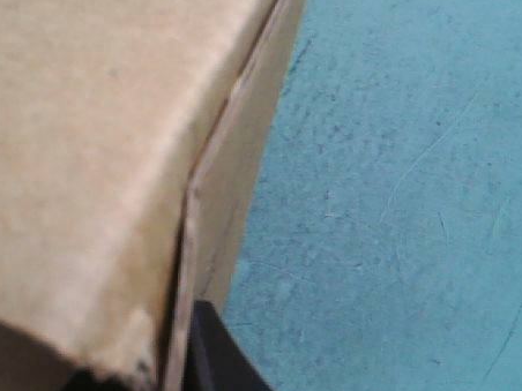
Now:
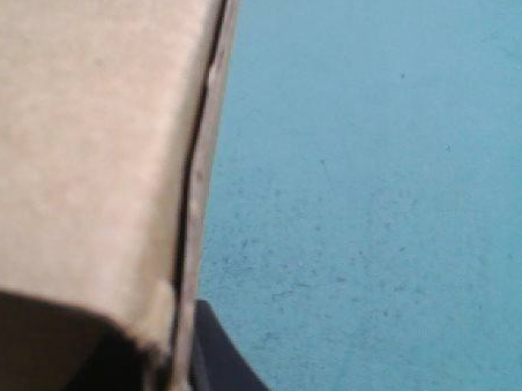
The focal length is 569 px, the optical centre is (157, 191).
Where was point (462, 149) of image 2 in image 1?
out of view
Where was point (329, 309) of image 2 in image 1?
out of view
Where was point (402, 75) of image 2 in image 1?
out of view
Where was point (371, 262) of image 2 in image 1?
out of view
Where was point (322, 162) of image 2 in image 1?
out of view
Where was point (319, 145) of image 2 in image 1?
out of view
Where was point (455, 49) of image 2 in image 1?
out of view
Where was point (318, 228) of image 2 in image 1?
out of view
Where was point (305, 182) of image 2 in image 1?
out of view
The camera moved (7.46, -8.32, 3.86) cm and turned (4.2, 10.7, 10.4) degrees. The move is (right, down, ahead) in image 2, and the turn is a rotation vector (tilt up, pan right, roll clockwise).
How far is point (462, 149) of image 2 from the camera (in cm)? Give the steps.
In image 1: out of view, so can't triangulate
Depth ~ 34.1 cm
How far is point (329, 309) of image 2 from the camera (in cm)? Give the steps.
In image 1: out of view, so can't triangulate
Depth ~ 28.5 cm
